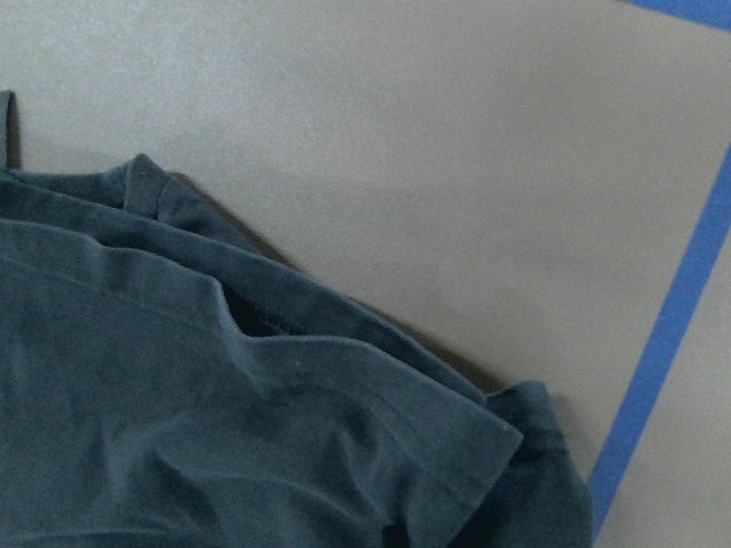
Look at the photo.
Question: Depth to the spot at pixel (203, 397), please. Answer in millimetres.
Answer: That's 203mm.

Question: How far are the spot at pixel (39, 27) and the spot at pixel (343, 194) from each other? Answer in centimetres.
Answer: 14.9cm or so.

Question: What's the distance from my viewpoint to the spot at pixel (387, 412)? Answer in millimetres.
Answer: It's 182mm away.

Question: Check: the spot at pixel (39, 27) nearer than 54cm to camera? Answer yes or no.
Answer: yes

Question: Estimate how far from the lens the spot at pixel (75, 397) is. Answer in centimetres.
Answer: Maybe 20.9cm.

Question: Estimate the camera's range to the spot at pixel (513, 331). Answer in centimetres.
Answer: It's roughly 19.0cm from the lens.

